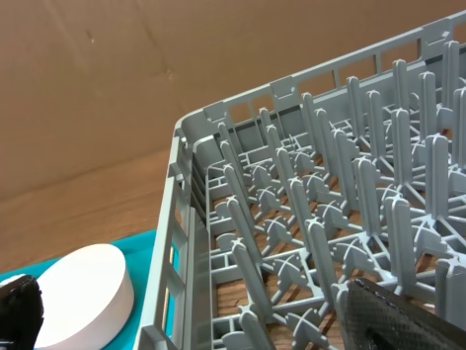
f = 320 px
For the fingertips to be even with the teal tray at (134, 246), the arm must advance 26 cm.
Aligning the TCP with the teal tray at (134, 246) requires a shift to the left.
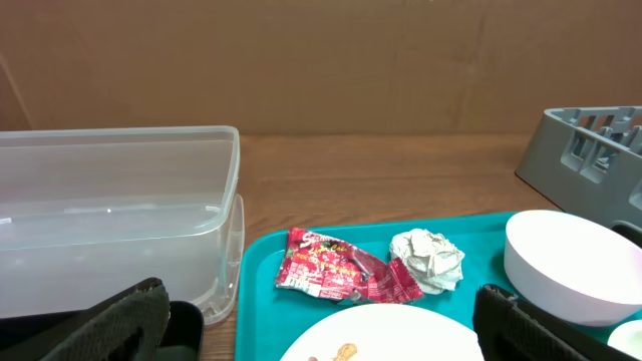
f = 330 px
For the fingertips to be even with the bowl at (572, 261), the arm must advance 15 cm.
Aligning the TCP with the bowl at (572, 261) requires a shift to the right.
